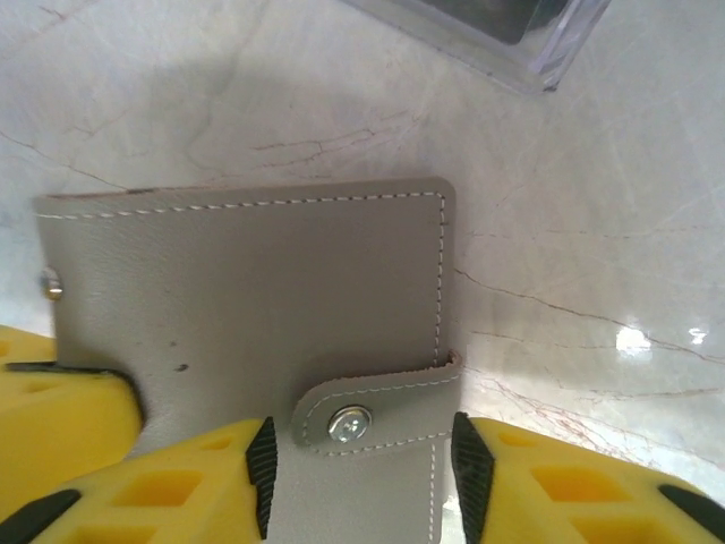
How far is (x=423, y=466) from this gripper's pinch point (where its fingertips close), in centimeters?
2.4

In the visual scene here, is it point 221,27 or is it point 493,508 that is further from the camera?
point 221,27

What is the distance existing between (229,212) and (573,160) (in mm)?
69

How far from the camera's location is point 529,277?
0.327 ft

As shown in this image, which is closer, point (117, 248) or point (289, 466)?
point (117, 248)

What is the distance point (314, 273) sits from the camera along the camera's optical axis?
0.091 m

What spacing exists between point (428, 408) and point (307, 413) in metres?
0.028

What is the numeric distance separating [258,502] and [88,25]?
4.83 inches

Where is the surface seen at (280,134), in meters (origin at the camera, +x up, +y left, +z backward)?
(0.034, 0.019, -0.108)

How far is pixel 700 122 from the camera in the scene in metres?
0.081

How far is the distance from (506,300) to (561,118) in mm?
41

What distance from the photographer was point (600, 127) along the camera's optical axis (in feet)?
0.283

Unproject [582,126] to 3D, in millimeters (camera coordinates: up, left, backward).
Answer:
(29, -44, -87)

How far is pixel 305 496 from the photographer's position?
108mm

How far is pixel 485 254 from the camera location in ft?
0.332

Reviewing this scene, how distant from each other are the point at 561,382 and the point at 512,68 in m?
0.071

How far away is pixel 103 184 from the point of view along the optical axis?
0.130 m

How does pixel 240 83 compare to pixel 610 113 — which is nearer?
pixel 610 113

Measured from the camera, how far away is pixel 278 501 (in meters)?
0.110

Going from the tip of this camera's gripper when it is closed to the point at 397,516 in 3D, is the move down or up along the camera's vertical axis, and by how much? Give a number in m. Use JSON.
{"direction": "down", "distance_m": 0.026}

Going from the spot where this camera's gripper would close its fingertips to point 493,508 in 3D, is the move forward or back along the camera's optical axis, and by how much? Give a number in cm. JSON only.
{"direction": "back", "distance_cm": 2.5}

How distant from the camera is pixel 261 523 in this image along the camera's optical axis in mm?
83

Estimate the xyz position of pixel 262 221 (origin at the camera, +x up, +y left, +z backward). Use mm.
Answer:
(10, 19, -87)

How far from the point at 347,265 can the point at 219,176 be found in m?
0.048

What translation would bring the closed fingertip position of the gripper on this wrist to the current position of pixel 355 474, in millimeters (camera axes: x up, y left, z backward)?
(-13, 2, -12)
